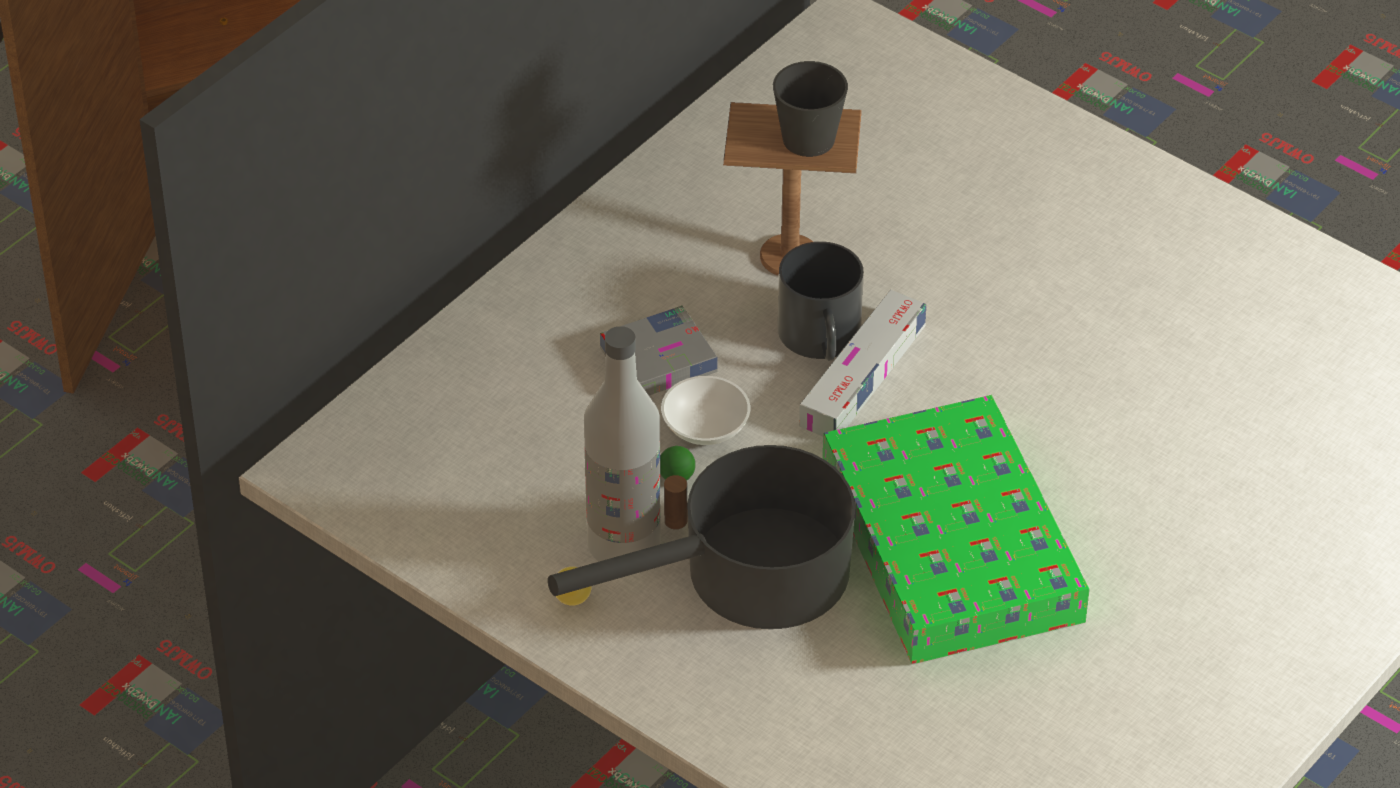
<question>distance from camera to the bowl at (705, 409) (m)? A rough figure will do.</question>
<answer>Estimated at 4.1 m.</answer>
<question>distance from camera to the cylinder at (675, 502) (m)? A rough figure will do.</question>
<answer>Estimated at 4.0 m.</answer>
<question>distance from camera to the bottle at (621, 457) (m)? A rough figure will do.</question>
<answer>Estimated at 3.8 m.</answer>
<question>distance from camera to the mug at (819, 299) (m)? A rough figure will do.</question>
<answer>Estimated at 4.1 m.</answer>
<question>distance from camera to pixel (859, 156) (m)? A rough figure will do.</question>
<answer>Estimated at 4.4 m.</answer>
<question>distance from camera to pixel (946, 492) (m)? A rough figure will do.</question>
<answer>Estimated at 4.0 m.</answer>
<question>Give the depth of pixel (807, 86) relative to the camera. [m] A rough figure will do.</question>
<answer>Approximately 4.1 m.</answer>
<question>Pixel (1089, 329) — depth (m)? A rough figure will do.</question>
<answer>Around 4.2 m.</answer>
